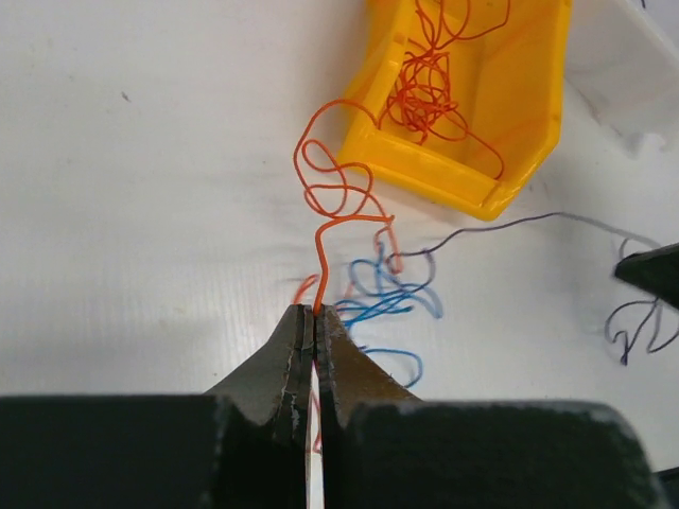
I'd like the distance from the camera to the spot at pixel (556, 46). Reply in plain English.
The estimated depth of the spot at pixel (556, 46) from the camera is 30 centimetres.

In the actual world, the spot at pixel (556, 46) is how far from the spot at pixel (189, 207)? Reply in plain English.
Taking depth into account, the spot at pixel (556, 46) and the spot at pixel (189, 207) are 25 centimetres apart.

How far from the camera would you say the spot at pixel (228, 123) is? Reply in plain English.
The distance from the camera to the spot at pixel (228, 123) comes out to 29 centimetres.

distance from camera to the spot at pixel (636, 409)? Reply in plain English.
The spot at pixel (636, 409) appears at a camera distance of 38 centimetres.

